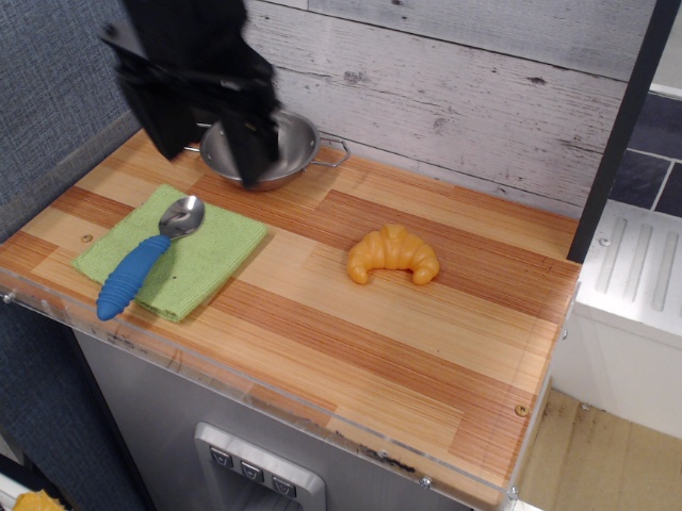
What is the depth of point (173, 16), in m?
0.269
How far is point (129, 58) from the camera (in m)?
0.321
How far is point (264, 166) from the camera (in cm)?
32.8
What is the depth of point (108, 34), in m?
0.318
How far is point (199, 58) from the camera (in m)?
0.289
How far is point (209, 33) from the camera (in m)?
0.289
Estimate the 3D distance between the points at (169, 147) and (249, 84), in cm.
9.1
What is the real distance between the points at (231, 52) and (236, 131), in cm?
3.5
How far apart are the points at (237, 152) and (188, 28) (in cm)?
5.9
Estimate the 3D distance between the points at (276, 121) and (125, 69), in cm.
8.9
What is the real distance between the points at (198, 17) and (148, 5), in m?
0.022
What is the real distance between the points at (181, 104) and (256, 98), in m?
0.073
